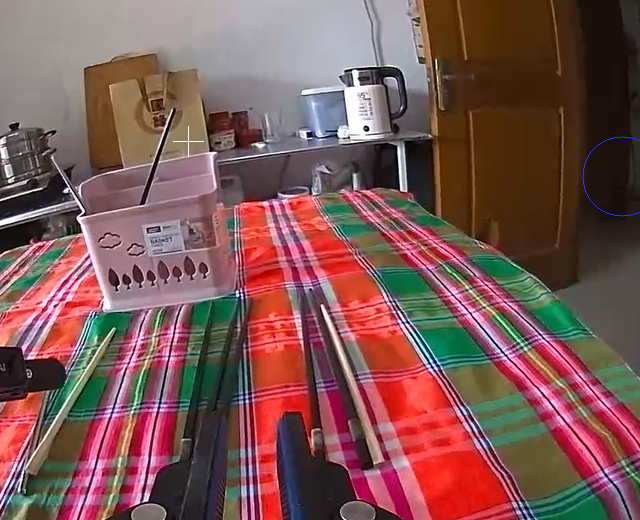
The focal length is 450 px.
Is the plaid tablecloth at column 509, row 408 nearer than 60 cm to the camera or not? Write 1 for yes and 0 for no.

1

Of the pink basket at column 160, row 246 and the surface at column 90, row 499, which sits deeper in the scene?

The pink basket at column 160, row 246.

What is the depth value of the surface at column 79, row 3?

145.1 cm.

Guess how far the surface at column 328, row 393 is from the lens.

30.0 cm.

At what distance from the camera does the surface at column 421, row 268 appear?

47.7 cm.

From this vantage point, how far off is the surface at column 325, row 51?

172.7 cm.

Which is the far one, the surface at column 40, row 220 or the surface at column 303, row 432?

The surface at column 40, row 220.

